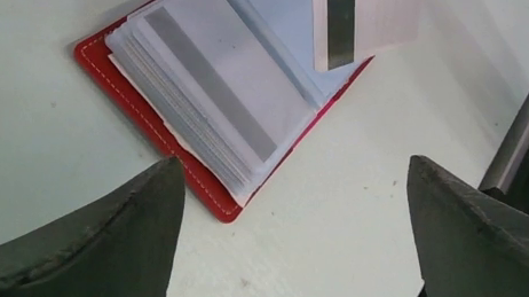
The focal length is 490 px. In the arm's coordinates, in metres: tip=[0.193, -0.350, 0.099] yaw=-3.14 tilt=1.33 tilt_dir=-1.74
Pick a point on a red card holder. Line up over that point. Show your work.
Red card holder: pixel (110, 79)
Going straight down, the gripper lands at: (177, 215)
Offset right in the picture ≈ -0.039 m
Offset up in the picture ≈ 0.053 m
Picture right, in the arm's axes = (cos(yaw), sin(yaw)) = (cos(-3.14), sin(-3.14)) = (-1.000, -0.002)
Picture up, in the arm's axes = (-sin(yaw), cos(yaw)) = (0.002, -1.000)
Move = offset right × picture right + offset up × picture up = -0.039 × (-1.000, -0.002) + 0.053 × (0.002, -1.000) = (0.039, -0.053) m
Target = tip + move = (0.193, -0.350) + (0.039, -0.053) = (0.232, -0.403) m
Distance to move = √(0.039² + (-0.053)²) = 0.066 m
Lined up before the move (within 0.02 m)? 0.066 ≥ 0.02, so no
